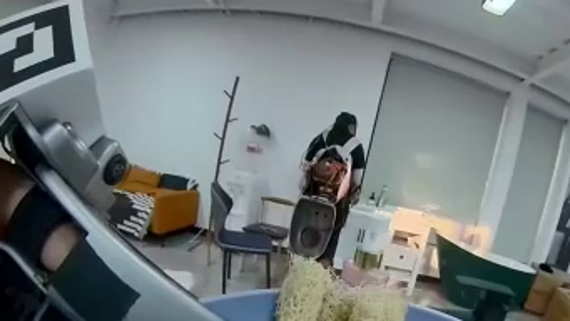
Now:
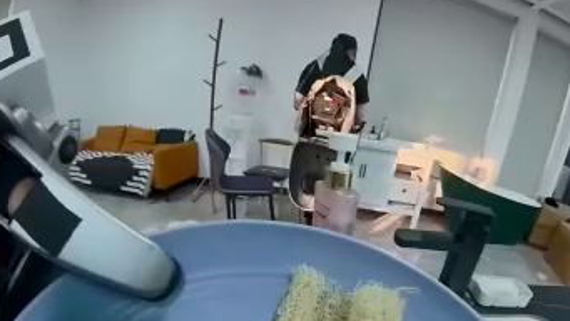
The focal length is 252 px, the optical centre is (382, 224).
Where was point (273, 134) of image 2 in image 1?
[275, 193]
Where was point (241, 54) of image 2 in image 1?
[252, 114]
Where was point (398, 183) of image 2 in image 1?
[396, 249]
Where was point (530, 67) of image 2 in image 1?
[522, 138]
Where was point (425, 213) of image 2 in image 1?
[421, 279]
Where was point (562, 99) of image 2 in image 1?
[552, 167]
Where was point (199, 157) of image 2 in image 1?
[199, 207]
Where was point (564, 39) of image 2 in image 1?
[552, 111]
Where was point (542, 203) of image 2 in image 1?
[536, 269]
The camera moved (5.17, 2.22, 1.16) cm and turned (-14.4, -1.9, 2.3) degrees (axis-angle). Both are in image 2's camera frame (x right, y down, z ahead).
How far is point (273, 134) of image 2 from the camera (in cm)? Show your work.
Same point in image 1: (275, 193)
Lens distortion: too large to triangulate
Depth ≈ 247.6 cm
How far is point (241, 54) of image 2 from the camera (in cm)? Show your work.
Same point in image 1: (252, 114)
Lens distortion: too large to triangulate
Depth ≈ 211.3 cm
